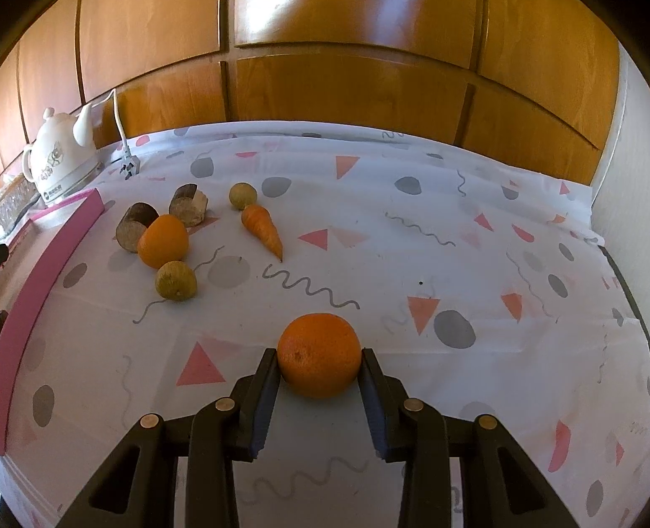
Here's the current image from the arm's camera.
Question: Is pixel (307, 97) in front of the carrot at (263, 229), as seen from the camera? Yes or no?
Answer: no

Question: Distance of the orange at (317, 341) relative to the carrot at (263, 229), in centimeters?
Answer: ~11.2 cm

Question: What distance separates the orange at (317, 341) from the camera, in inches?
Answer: Looks like 3.9 in.

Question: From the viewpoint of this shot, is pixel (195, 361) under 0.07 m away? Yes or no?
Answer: no

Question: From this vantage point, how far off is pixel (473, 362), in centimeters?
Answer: Roughly 12.6 cm.

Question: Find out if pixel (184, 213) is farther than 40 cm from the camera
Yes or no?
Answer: no

